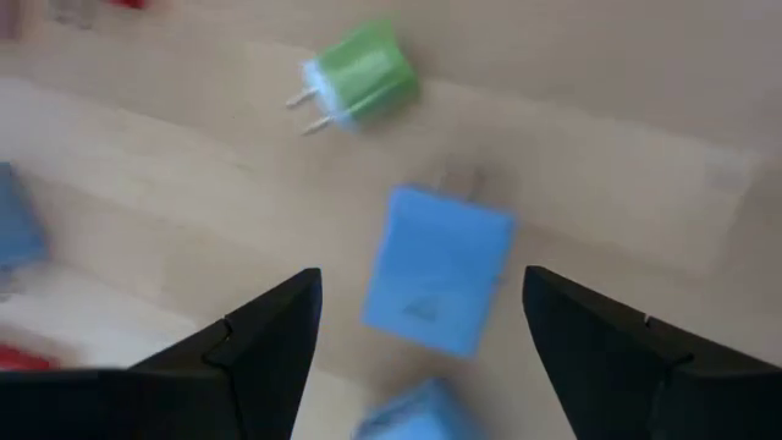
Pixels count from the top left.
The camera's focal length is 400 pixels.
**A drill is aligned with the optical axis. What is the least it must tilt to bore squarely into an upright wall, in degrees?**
74

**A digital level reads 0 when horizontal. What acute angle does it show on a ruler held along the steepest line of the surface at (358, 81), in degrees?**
16

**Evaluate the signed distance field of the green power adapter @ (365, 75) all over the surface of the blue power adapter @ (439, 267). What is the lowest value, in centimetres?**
2.8

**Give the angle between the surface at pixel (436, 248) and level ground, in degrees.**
4

